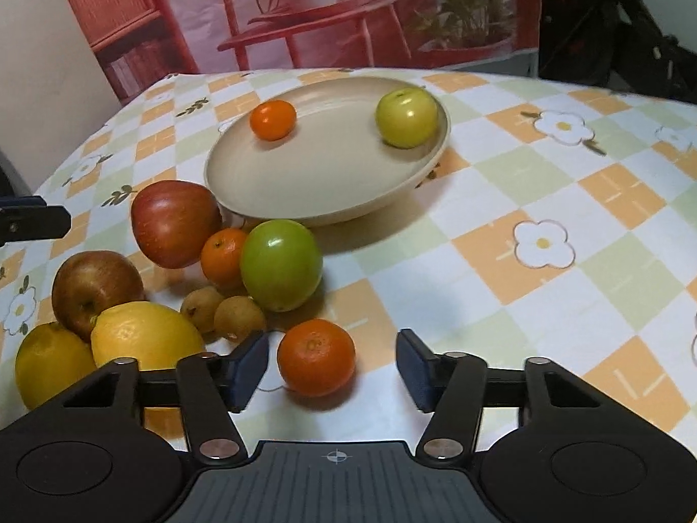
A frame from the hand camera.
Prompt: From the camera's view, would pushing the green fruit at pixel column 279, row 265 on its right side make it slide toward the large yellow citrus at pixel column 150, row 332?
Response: yes

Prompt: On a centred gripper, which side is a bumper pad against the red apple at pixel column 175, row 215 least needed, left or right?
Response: right

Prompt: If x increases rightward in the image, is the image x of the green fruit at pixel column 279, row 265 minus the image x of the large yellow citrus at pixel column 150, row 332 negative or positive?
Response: positive

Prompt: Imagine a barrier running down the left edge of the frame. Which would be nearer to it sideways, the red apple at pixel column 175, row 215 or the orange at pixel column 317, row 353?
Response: the red apple

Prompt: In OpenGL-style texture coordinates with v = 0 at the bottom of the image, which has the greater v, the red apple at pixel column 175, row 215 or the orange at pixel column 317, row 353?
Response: the red apple

